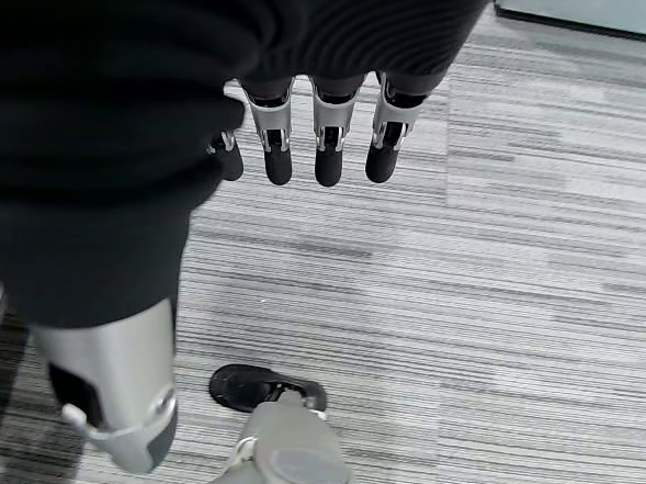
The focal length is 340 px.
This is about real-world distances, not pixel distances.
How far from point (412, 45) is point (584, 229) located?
0.742m

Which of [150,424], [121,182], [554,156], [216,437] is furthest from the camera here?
[554,156]

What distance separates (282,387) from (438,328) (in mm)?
275

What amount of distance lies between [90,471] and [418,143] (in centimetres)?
78.3

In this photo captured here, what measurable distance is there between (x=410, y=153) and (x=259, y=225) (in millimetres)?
321

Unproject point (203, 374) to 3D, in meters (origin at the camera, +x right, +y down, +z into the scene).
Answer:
(-0.193, 0.215, 0.541)

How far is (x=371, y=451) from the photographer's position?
52.8 centimetres

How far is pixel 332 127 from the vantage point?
169mm

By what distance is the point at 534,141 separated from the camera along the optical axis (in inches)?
27.67

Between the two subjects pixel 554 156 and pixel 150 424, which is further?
pixel 554 156

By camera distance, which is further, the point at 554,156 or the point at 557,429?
the point at 554,156

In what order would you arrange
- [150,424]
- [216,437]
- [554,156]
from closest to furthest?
[150,424] → [216,437] → [554,156]

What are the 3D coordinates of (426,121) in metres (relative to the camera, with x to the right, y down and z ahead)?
(0.202, -0.237, 0.699)

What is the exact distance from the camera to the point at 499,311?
603 millimetres

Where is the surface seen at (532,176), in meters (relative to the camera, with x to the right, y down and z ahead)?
(0.394, -0.124, 0.681)

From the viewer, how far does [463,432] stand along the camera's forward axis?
0.545m

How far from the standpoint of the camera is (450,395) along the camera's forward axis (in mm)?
558

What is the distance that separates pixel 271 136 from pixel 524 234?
62.4cm

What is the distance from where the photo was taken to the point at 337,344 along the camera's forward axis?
567 mm

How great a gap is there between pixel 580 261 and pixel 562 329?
0.427ft

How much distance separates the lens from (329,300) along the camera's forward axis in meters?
0.586

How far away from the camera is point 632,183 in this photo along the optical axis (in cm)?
69.3

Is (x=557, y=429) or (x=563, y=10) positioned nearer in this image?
(x=557, y=429)
